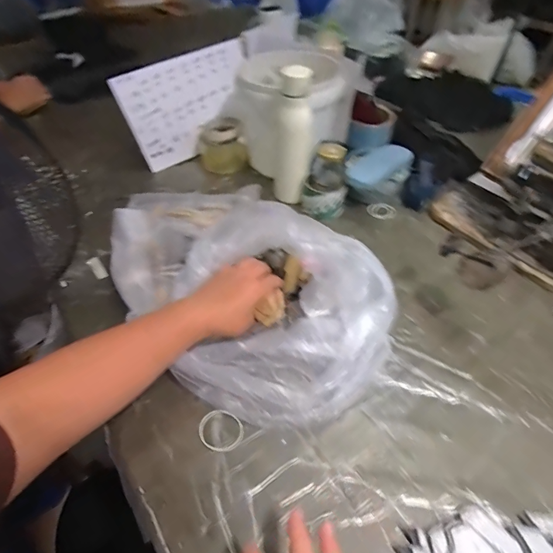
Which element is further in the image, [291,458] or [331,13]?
[331,13]

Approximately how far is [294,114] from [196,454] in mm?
541

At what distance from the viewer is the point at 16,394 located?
324 millimetres

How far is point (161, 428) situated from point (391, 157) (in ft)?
1.95

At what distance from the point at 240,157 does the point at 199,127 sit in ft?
0.37

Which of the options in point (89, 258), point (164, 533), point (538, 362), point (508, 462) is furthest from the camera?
point (89, 258)

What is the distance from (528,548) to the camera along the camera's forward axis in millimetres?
357

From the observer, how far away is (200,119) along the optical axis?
0.86 metres

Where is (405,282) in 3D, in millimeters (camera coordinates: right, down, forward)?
(211, 9, 609)

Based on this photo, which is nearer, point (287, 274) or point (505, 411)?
point (505, 411)

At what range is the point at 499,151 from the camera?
2.146 feet

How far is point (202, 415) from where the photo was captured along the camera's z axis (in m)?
0.46

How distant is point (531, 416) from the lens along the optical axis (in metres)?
0.45

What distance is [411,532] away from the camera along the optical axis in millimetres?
372

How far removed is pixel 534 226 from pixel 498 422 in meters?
0.33

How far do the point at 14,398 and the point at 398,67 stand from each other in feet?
3.80

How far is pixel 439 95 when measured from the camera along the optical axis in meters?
1.11

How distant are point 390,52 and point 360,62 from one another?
113 millimetres

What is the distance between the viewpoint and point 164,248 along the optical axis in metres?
0.53

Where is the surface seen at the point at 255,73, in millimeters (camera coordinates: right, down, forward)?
(-43, -418, 759)

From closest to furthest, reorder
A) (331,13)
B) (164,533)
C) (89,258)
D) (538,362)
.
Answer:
1. (164,533)
2. (538,362)
3. (89,258)
4. (331,13)

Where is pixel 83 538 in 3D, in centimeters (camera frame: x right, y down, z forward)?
(-44.7, 60.9, 86.7)

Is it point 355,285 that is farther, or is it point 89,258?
point 89,258
